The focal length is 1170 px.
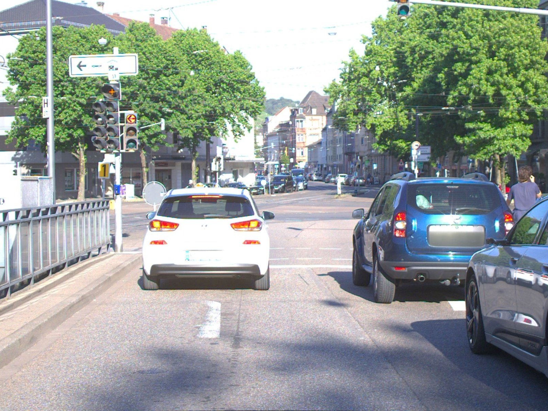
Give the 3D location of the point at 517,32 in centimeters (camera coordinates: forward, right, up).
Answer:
(7253, 1496, 1060)

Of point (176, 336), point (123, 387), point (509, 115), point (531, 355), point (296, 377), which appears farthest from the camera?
point (509, 115)

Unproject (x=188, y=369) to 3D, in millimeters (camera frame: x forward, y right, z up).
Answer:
(9633, -703, -1341)

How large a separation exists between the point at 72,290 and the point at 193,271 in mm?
1701

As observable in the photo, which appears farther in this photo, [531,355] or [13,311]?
[13,311]

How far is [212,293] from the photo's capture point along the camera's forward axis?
16266 millimetres

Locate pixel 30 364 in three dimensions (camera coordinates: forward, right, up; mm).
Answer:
(9896, -2061, -1338)

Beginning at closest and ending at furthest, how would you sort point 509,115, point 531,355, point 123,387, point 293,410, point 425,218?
point 293,410 → point 123,387 → point 531,355 → point 425,218 → point 509,115

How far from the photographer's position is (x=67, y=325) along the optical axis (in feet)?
40.7

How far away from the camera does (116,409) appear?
26.2ft

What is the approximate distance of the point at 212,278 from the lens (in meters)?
16.1

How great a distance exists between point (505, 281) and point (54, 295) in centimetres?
686

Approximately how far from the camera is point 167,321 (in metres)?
13.0

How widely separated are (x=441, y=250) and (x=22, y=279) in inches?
197

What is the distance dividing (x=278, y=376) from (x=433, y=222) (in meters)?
5.14

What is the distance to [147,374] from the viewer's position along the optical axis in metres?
9.35

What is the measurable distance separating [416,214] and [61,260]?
505 centimetres

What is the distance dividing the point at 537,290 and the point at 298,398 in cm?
186

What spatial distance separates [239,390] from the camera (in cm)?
872

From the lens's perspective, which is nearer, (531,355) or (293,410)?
(293,410)

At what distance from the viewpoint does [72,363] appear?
994cm

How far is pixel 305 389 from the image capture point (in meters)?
8.74

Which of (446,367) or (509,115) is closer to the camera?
(446,367)
